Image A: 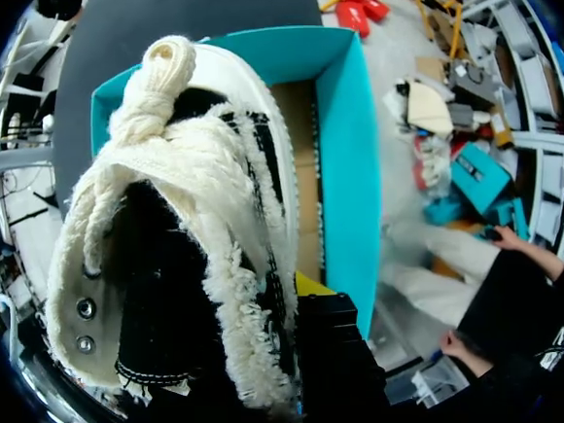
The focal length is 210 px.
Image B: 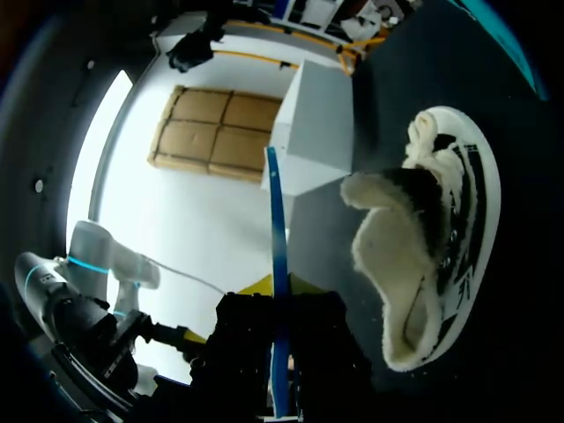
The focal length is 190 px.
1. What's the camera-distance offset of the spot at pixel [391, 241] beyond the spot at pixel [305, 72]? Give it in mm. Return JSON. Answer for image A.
{"result_mm": 819}
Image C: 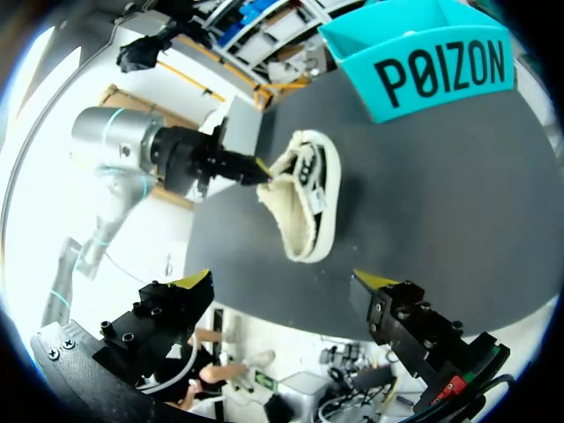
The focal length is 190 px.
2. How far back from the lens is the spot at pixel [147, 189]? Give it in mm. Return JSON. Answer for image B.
{"result_mm": 1331}
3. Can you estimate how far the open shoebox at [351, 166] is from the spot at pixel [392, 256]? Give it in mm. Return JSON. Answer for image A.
{"result_mm": 1044}
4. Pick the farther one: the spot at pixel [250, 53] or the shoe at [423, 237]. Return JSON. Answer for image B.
{"result": "spot at pixel [250, 53]"}
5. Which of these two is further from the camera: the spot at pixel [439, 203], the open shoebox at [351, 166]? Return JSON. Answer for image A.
{"result": "spot at pixel [439, 203]"}
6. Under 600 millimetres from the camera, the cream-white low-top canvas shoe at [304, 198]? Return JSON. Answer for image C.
{"result": true}
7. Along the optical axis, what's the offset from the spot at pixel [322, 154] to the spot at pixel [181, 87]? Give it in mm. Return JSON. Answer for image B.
{"result_mm": 981}
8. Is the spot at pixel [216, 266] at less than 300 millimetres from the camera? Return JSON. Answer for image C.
{"result": false}
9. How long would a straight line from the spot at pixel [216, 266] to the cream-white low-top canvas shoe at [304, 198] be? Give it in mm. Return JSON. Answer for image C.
{"result_mm": 397}
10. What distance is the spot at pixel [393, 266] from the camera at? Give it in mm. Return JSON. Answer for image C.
{"result_mm": 220}
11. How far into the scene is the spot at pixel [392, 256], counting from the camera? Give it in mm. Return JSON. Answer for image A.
{"result_mm": 1040}
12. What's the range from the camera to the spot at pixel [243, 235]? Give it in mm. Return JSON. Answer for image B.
{"result_mm": 1478}
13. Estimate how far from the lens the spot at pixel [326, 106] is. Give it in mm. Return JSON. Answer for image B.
{"result_mm": 359}
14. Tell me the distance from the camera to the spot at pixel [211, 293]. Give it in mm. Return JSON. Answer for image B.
{"result_mm": 1363}
